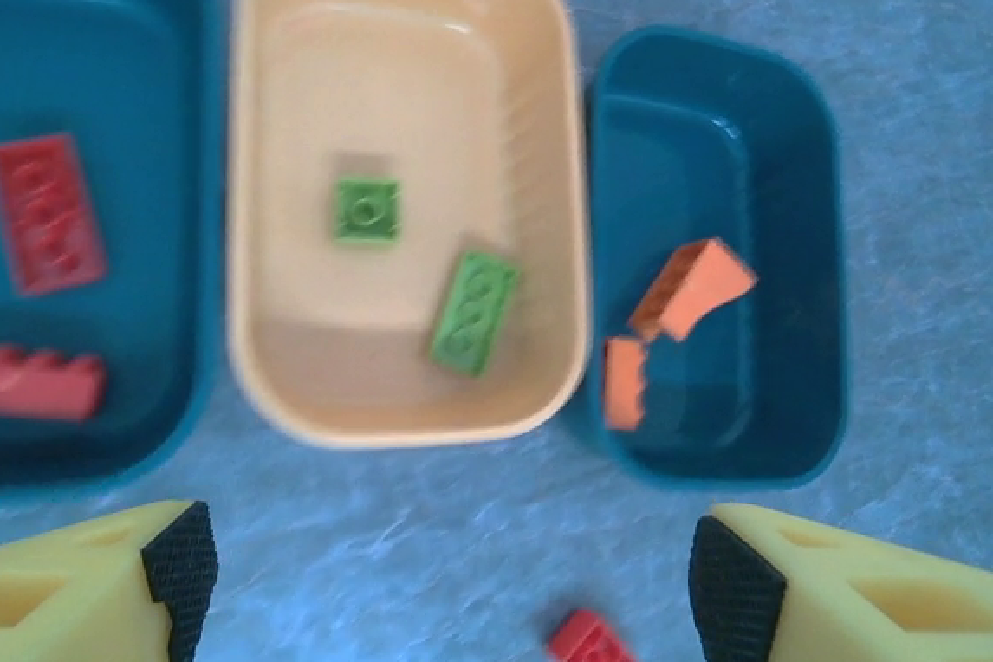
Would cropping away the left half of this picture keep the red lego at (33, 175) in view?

No

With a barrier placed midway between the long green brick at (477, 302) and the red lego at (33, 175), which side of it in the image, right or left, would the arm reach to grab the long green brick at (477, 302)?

Right

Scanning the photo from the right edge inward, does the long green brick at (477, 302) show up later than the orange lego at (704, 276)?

Yes

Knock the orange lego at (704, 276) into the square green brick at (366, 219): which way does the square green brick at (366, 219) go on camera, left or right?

Left

